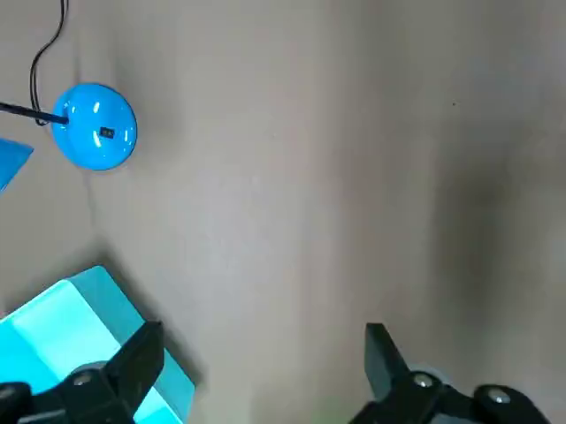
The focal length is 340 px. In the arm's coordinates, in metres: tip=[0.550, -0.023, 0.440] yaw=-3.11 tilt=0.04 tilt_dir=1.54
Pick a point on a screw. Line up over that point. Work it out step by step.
Screw: pixel (496, 393)
Going straight down, the gripper lands at: (284, 204)
Error right in the image ≈ 0.065 m
Error up in the image ≈ 0.014 m, after correcting for the viewing angle (in raw pixels, the point is below the landing spot)
Image right, in the arm's axes = (cos(yaw), sin(yaw)) = (cos(-3.11), sin(-3.11)) = (-1.000, -0.032)
Image up, in the arm's axes = (-sin(yaw), cos(yaw)) = (0.032, -1.000)
Move = error right × image right + error up × image up = 0.065 × (-1.000, -0.032) + 0.014 × (0.032, -1.000) = (-0.065, -0.016) m
New position = tip + move = (0.550, -0.023) + (-0.065, -0.016) = (0.485, -0.039) m
Length of the move = √((-0.065)² + (-0.016)²) = 0.067 m
Lined up before the move (within 0.02 m)? 0.067 ≥ 0.02, so no
